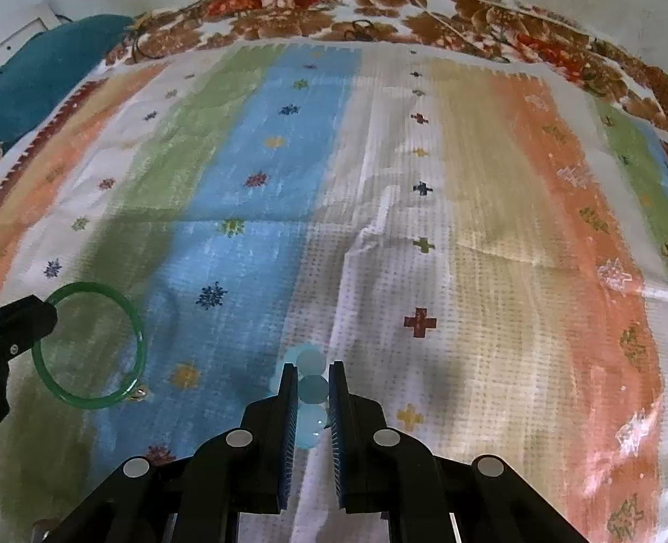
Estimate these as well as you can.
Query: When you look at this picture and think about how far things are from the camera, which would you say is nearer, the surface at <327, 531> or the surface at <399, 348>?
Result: surface at <327, 531>
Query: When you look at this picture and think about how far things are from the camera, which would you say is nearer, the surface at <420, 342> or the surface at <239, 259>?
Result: surface at <420, 342>
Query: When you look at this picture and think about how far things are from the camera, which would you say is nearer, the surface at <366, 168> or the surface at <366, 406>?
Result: surface at <366, 406>
